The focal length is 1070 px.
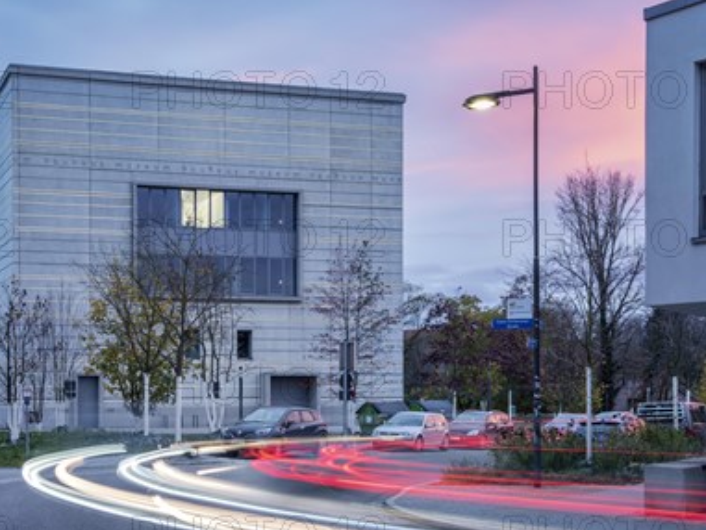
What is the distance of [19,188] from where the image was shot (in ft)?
194

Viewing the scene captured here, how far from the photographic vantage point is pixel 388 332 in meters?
65.5

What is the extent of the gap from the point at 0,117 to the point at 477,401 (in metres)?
37.1

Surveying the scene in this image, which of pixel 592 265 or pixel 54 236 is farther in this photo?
pixel 54 236

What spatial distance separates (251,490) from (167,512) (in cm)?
484

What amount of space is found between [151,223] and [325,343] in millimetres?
12419

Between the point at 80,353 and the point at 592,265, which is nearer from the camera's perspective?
the point at 592,265

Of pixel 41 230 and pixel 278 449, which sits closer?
pixel 278 449

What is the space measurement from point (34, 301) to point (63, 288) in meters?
1.86

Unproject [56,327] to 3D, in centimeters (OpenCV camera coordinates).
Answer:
(-1640, 343, 5849)

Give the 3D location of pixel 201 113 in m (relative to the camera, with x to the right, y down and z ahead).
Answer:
(-9.07, -9.00, 63.61)

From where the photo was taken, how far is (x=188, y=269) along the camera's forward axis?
4913cm

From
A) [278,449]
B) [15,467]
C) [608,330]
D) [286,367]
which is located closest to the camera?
[15,467]

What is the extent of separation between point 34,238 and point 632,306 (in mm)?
33333

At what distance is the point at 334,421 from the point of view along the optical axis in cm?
6480

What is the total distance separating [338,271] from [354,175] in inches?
271

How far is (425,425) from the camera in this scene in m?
38.1

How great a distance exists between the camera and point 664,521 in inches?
618

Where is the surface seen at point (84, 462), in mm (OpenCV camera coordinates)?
(-7589, 5573, 29806)

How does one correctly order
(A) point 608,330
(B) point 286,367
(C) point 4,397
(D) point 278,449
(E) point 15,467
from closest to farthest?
(E) point 15,467, (D) point 278,449, (A) point 608,330, (C) point 4,397, (B) point 286,367

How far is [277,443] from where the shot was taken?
35.2m

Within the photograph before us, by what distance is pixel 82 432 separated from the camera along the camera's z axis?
44.7 meters

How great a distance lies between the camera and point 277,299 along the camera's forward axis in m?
64.0
